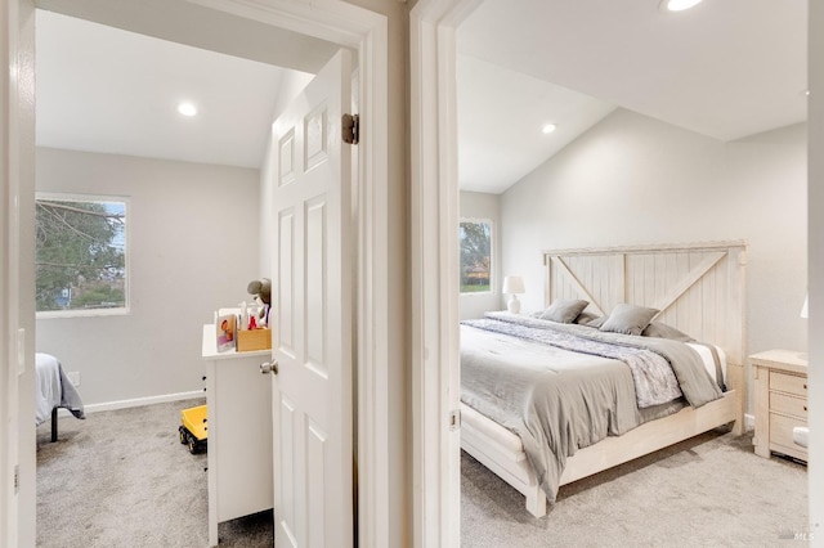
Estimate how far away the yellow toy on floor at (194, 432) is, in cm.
274.9
